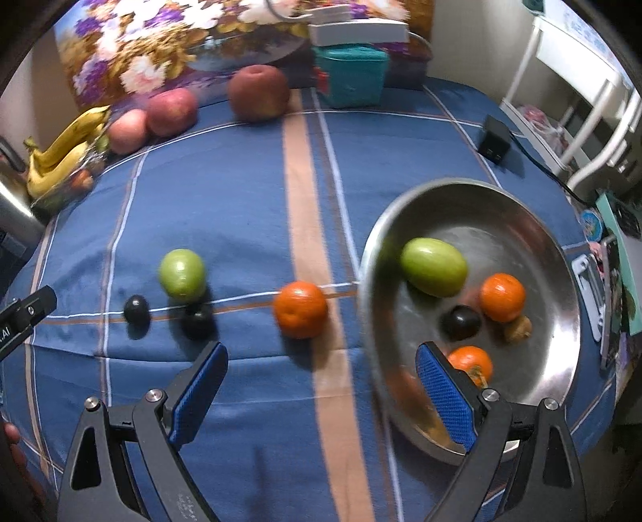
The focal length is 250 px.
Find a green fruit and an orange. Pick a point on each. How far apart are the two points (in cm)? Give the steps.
Green fruit: at (433, 265), depth: about 14.9 cm
Orange: at (299, 303), depth: about 14.5 cm
Gap across the image: about 8.9 cm
Depth gap = 14.9 - 14.5 = 0.4 cm
Straight-line distance = sqrt(gap across the image^2 + depth gap^2) = sqrt(8.9^2 + 0.4^2) = 8.9 cm
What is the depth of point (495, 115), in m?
0.293
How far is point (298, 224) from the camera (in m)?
0.195
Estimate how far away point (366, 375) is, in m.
0.156
